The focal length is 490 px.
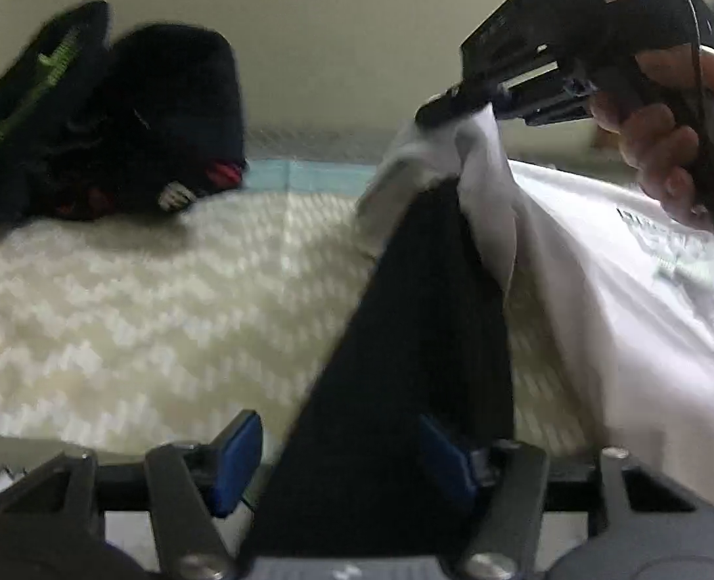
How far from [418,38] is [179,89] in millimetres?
280

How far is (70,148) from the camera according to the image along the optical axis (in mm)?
309

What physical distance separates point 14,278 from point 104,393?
13.9cm

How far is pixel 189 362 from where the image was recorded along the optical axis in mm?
215

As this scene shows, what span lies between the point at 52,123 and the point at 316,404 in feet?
0.937

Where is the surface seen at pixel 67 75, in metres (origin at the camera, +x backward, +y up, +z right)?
(-0.301, 0.167, -0.221)

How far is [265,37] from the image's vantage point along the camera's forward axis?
459 millimetres

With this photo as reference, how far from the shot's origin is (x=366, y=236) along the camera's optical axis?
305 millimetres

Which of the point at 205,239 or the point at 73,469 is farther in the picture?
the point at 205,239

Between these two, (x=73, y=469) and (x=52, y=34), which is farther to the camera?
(x=52, y=34)

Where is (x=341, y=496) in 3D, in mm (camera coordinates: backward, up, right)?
(-150, -68, -5)

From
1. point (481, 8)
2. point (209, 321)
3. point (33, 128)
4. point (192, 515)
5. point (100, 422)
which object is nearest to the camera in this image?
point (192, 515)

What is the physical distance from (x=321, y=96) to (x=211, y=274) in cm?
30.0

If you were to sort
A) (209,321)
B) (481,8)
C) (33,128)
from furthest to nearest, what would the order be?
(481,8) → (33,128) → (209,321)

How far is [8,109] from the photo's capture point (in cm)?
31.4

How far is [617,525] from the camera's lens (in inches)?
2.52

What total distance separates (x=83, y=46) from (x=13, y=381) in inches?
10.65

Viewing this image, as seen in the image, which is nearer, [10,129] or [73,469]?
[73,469]

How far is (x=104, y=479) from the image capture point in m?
0.080

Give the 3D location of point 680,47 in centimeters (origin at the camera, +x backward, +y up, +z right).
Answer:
(-15.8, 10.6, 14.1)

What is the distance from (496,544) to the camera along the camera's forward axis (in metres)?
0.063

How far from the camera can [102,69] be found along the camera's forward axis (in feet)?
0.972

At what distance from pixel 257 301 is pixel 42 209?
0.214 meters
